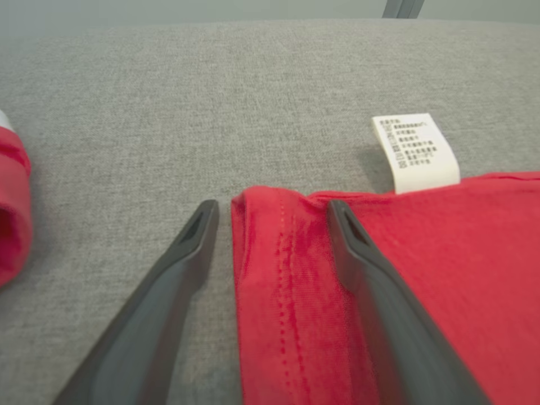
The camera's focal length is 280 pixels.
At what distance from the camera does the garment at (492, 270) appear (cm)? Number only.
9.1
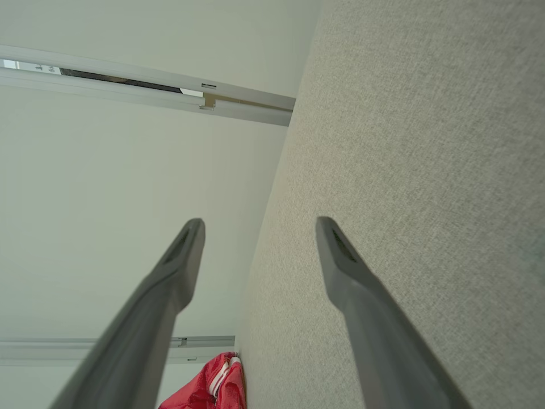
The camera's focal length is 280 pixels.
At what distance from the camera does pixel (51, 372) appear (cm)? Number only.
105.4
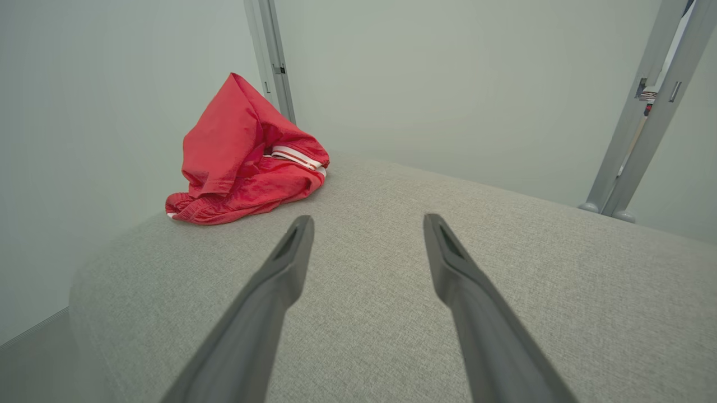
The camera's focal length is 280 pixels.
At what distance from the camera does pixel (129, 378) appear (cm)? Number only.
23.5
